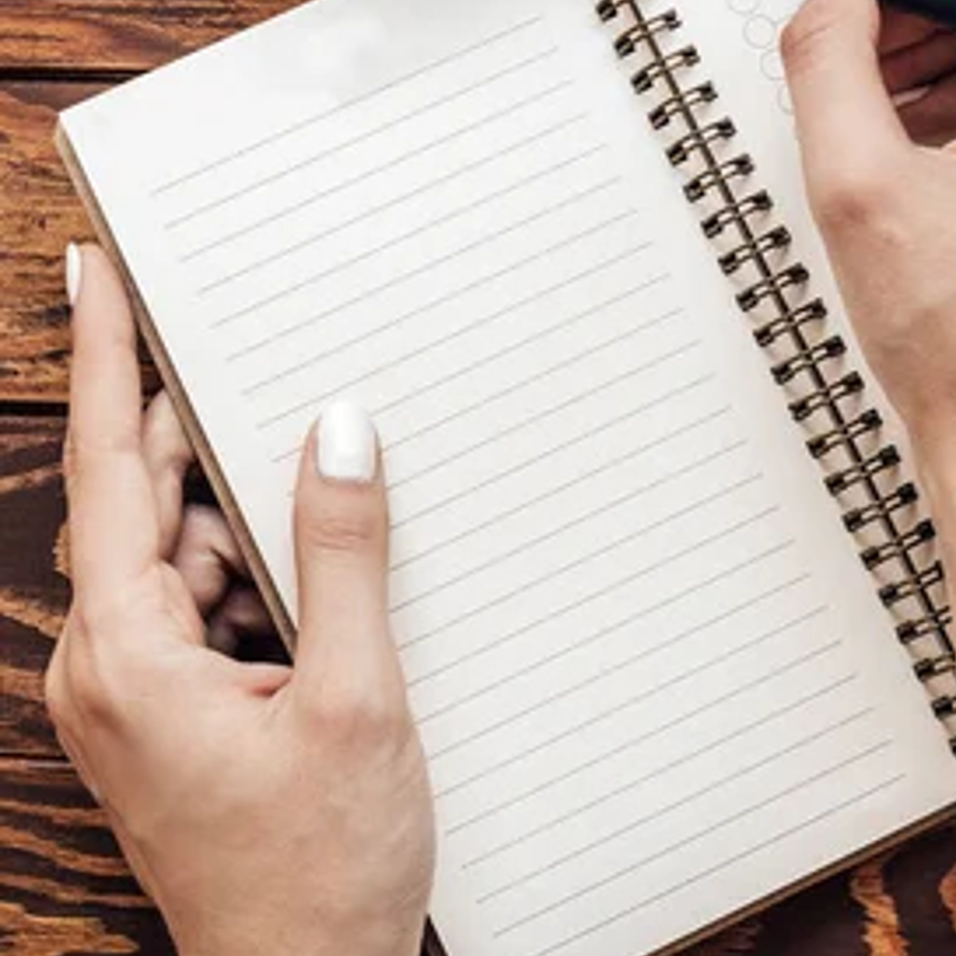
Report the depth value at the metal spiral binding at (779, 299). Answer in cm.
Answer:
It's about 69.5 centimetres away.
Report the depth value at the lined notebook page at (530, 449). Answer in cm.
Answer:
It's about 69.8 centimetres away.
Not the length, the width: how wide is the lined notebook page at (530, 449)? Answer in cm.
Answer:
Around 11.0 centimetres, I'd say.
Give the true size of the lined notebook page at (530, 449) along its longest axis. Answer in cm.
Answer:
It's 20.8 centimetres long.
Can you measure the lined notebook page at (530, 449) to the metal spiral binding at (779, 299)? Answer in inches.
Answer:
Around 2.4 inches.
